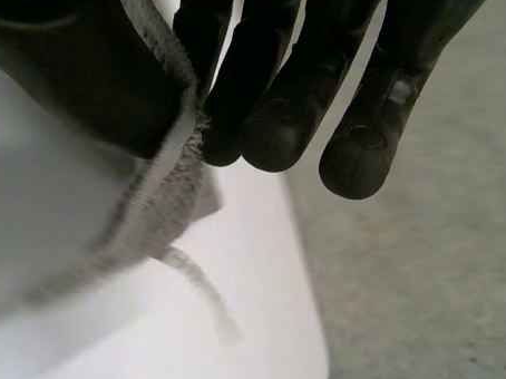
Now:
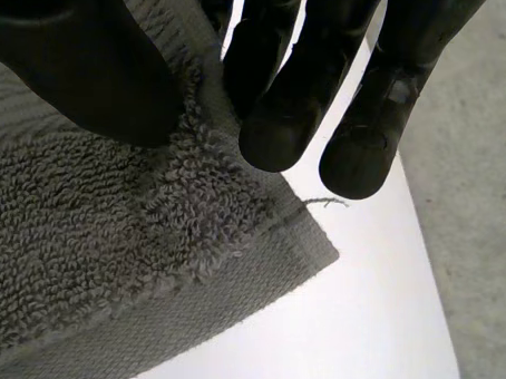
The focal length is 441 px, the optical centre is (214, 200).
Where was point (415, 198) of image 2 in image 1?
[294, 219]
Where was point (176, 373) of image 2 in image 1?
[110, 344]
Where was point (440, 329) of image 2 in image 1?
[313, 323]
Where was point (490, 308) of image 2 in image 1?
[349, 304]
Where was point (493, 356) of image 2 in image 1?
[351, 342]
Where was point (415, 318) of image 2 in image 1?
[291, 313]
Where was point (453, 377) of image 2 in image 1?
[322, 360]
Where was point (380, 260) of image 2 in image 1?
[263, 268]
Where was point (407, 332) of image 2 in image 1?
[284, 324]
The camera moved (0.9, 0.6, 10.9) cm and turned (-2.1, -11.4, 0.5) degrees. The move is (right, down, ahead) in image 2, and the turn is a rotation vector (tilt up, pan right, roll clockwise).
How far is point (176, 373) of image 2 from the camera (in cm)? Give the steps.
Same point in image 1: (110, 344)
Lens distortion: small
Corrected for the turn = (110, 344) rotated by (2.1, 11.4, -0.5) degrees = (201, 323)
Disparity in y = 323 - 373 = -50 px
Pixels from centre = 323 - 200 = 123 px
Depth = (focal length * move down - pixels from centre * move ahead) / disparity = (441 * 0.6 - 123 * 10.9) / (-50) = (264.6 - 1340.7) / (-50) = -1076.1 / (-50) = 21.5 cm
